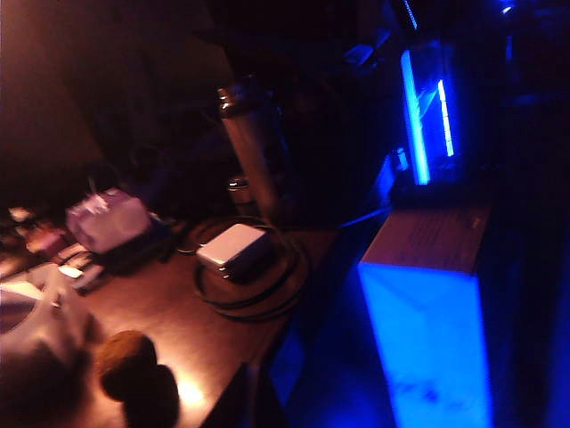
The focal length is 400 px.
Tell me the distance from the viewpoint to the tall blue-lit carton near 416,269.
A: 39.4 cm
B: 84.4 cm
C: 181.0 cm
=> A
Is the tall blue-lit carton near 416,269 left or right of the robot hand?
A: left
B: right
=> B
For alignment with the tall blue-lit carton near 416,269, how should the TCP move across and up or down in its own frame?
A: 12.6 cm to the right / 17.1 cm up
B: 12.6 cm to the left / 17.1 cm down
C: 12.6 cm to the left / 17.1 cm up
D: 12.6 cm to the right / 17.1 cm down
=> D
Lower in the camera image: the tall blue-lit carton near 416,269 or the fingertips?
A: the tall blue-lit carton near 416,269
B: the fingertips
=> B
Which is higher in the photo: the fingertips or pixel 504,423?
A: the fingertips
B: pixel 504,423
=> A
